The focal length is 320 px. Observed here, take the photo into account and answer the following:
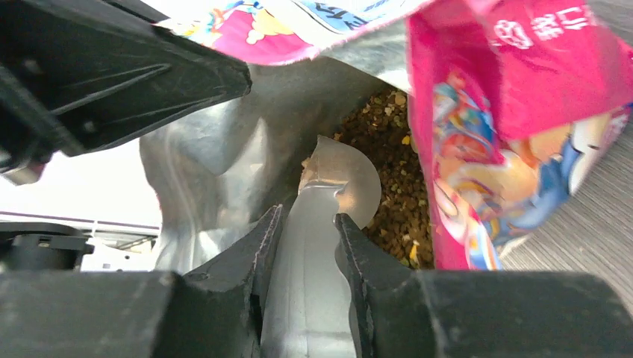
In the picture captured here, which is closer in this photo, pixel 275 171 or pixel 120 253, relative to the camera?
pixel 275 171

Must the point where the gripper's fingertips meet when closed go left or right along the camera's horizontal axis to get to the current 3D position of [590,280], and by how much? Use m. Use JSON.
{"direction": "right", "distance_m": 0.032}

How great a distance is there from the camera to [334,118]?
1.033ft

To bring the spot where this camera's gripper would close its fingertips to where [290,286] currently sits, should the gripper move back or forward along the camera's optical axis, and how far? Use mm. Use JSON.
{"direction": "back", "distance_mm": 43}

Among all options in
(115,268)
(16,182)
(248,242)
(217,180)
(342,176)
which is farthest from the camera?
(115,268)

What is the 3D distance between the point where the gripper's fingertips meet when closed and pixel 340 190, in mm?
25

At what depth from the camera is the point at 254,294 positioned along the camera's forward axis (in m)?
0.070

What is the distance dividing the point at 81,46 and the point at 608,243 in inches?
14.30

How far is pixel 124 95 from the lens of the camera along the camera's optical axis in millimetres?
140

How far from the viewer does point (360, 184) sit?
0.596 feet

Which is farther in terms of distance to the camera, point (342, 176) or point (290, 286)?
point (342, 176)

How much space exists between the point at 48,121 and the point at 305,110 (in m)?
0.165

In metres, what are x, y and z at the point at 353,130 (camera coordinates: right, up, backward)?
(0.036, 0.052, -0.336)

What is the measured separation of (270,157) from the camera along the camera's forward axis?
245 mm

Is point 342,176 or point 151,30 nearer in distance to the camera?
point 151,30

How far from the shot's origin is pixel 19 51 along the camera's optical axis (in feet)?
0.381

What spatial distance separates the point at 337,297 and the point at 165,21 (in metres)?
0.131

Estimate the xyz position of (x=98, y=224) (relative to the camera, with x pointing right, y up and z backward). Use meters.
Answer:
(-0.451, -0.091, -0.657)

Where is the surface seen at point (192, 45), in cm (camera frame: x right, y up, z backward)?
(-5.4, 5.8, -13.8)

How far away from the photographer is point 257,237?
106mm

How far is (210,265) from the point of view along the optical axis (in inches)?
3.26

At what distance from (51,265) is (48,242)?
2.5 cm

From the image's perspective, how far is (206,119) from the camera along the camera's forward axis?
188 millimetres

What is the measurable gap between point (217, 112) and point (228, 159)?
0.042 meters

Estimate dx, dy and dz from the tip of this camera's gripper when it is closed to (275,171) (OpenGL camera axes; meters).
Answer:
(-0.031, 0.024, -0.110)

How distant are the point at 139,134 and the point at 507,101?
197 millimetres

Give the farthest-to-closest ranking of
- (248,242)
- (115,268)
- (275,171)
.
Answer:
1. (115,268)
2. (275,171)
3. (248,242)
